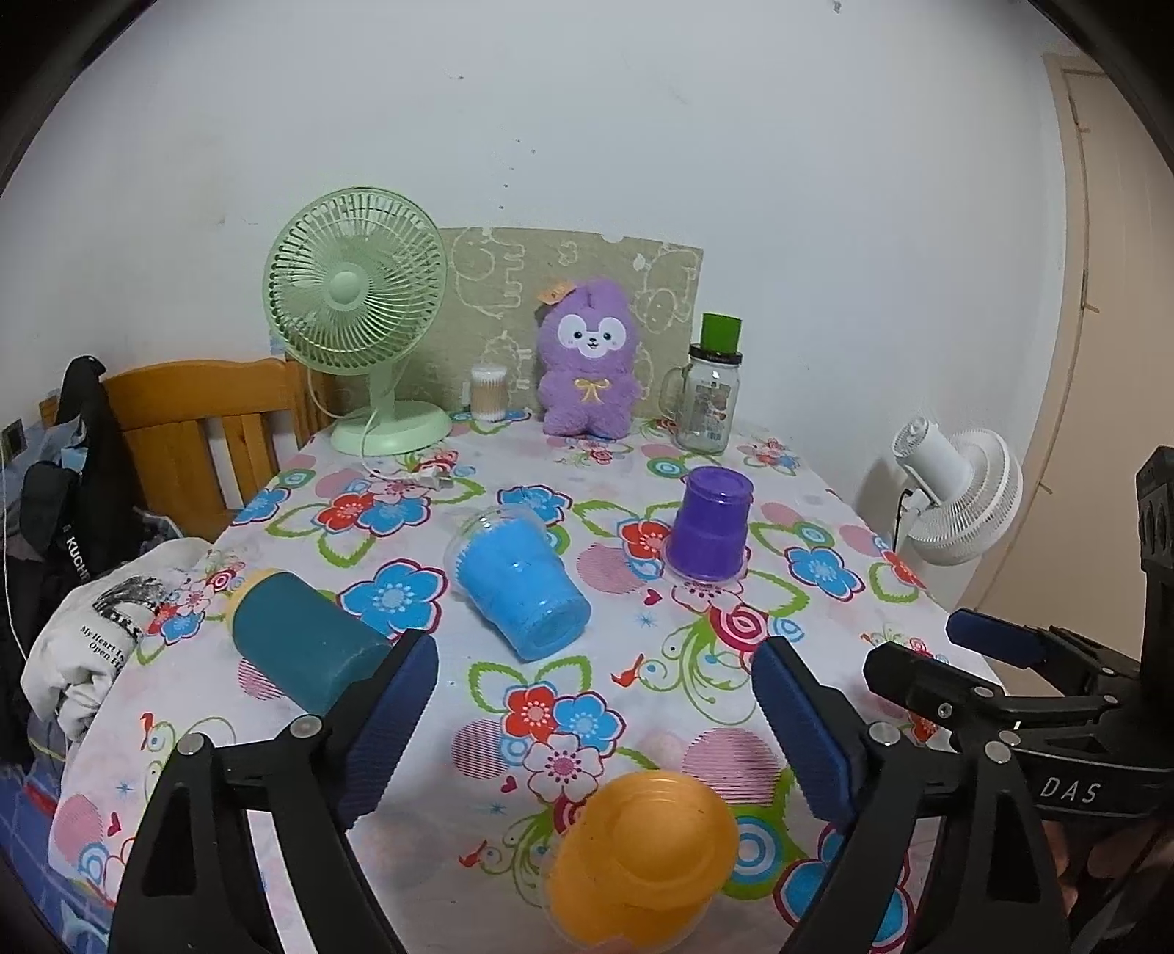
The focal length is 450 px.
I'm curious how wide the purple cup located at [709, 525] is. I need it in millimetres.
59 mm.
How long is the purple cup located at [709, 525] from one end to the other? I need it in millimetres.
94 mm.
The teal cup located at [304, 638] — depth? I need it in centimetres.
19.9 cm.
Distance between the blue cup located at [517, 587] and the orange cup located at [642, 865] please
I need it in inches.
7.0 in.
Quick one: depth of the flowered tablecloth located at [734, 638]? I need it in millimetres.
302 mm.
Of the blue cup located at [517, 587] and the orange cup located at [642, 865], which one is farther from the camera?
The blue cup.
